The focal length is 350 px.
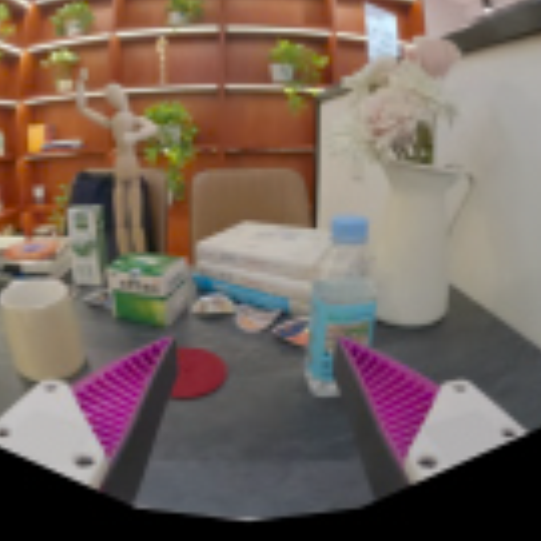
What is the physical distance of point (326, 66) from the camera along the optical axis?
7.257 ft

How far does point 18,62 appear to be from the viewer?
184.7 cm

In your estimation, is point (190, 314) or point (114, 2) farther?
point (114, 2)

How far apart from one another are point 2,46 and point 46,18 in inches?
24.82

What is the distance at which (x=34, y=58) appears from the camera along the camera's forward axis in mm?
1920

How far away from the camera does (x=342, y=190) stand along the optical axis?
1.186m

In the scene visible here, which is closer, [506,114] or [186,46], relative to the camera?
[506,114]

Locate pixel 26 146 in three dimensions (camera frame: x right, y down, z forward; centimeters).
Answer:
(-192.7, -88.5, 212.8)

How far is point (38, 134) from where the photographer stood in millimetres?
2124

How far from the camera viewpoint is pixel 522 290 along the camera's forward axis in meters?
0.407

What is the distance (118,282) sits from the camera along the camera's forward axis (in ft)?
1.478

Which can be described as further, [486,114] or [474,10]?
[474,10]

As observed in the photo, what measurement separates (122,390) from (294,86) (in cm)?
242.4

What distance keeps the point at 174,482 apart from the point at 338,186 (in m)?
1.146

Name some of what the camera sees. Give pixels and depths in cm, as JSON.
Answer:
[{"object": "table", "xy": [242, 418], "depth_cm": 31.2}, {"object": "beige cup", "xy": [46, 330], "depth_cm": 29.6}, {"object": "white vase", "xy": [414, 242], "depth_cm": 43.0}]

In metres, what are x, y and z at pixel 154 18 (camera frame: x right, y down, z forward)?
(-0.859, -1.829, 1.984)

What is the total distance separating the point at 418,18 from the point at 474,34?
2444mm

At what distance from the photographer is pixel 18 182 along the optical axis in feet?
7.212
